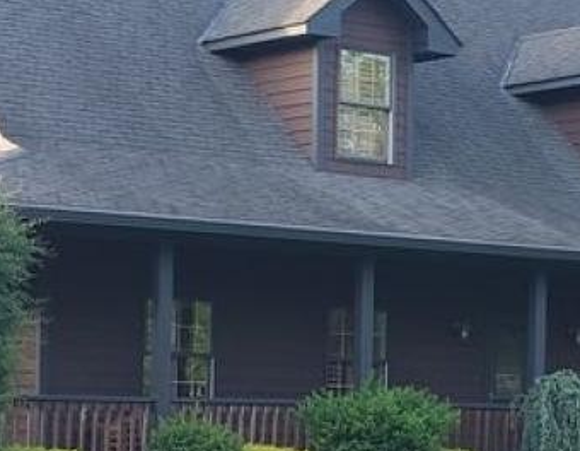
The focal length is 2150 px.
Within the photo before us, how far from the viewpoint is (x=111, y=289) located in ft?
73.9

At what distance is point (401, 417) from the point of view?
21.1 meters

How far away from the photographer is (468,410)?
23178mm

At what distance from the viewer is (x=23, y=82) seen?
2195 centimetres

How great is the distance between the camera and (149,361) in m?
22.9

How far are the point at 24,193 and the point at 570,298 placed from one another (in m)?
9.46

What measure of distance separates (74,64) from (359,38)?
3413mm

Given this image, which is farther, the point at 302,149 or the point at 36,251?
the point at 302,149

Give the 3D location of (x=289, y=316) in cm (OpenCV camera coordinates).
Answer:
(-1, 102, 2407)

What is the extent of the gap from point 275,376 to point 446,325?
264cm

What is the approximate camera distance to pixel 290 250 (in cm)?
2193

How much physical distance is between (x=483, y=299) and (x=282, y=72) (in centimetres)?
403

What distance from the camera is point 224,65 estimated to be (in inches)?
959

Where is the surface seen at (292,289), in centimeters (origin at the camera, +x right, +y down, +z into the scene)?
(3, 72, 2412)

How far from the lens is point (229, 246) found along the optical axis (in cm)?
2171

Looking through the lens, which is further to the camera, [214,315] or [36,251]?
[214,315]

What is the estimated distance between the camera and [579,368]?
2662 centimetres

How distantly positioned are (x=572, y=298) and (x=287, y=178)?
5382 mm

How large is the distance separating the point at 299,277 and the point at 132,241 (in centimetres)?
337

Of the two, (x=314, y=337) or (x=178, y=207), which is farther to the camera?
(x=314, y=337)

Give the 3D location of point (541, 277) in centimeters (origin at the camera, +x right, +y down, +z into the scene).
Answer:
(277, 57, 2365)
